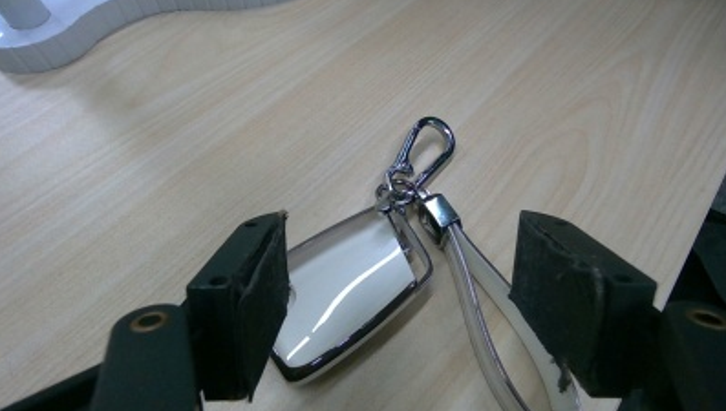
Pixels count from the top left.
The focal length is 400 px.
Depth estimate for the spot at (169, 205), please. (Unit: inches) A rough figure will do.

about 7 inches

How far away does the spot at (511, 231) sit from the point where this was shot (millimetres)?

about 163 millimetres

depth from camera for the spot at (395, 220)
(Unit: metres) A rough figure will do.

about 0.15 metres

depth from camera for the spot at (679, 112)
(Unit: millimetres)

about 200 millimetres

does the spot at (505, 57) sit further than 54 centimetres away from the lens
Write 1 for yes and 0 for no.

0

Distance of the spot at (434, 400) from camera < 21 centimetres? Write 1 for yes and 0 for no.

1

